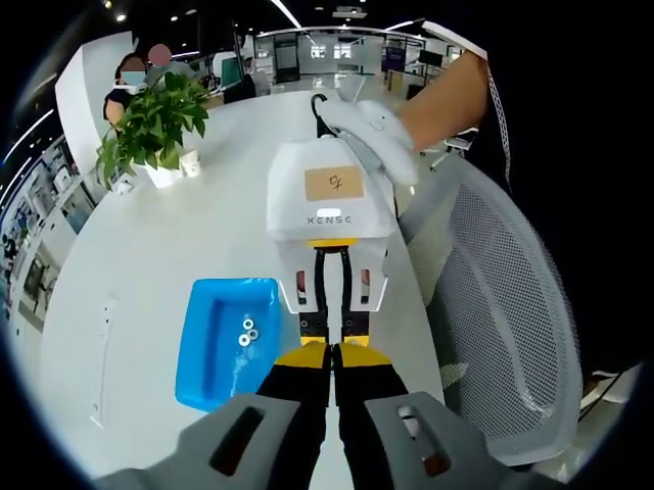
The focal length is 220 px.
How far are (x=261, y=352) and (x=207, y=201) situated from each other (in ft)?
1.23

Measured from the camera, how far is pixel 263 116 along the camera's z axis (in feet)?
2.85

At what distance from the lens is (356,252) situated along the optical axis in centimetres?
16.0

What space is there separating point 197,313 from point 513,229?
1.392ft

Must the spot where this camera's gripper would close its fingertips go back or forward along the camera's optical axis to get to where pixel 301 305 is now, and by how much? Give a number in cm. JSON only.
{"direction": "forward", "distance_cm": 4.8}

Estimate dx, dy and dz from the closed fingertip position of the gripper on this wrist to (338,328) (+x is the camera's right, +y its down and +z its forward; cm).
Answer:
(0.6, 4.8, 14.8)

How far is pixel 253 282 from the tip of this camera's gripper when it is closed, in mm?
165

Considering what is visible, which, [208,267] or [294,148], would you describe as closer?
[294,148]

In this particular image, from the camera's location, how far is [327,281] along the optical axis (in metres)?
0.31

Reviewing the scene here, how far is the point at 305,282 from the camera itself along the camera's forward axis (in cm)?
16.3

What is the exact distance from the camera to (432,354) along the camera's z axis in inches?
9.12

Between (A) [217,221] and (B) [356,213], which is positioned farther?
(A) [217,221]

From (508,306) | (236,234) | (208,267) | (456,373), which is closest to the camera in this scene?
(508,306)

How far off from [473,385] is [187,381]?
1.151 ft

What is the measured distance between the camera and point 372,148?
0.310 feet

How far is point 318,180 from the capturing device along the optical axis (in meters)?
0.09

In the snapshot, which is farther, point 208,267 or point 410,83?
point 410,83

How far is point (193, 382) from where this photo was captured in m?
0.18

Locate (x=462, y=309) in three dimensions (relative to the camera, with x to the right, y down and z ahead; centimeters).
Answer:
(18.8, 9.2, 25.8)

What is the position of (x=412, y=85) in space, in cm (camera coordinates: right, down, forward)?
(174.4, -345.3, 344.1)

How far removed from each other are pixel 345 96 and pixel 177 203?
1058 mm

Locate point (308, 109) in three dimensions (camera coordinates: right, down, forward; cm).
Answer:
(-11.2, -66.4, 89.8)

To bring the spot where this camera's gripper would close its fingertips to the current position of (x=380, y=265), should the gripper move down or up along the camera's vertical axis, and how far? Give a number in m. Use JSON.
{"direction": "up", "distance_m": 0.043}

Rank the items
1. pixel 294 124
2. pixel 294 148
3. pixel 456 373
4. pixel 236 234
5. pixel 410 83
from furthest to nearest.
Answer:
pixel 410 83 > pixel 294 124 > pixel 236 234 > pixel 456 373 > pixel 294 148

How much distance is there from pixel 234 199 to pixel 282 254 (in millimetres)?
348

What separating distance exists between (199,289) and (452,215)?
0.39m

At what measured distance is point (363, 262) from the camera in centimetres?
16.0
